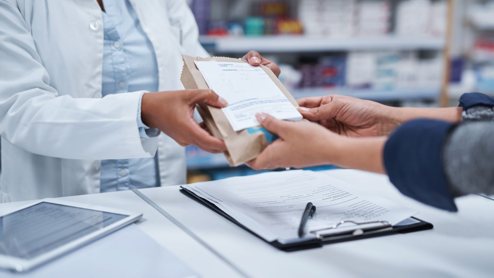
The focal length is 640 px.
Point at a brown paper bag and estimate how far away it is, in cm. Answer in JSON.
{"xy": [220, 122], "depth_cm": 94.4}
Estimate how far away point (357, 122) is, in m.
1.132
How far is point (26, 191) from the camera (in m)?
1.154
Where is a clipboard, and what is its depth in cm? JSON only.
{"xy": [322, 236], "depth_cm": 87.6}
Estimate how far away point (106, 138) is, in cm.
103.0
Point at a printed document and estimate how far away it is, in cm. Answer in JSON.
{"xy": [289, 203], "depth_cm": 99.3}
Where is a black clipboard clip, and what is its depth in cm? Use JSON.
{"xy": [352, 232], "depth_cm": 89.0}
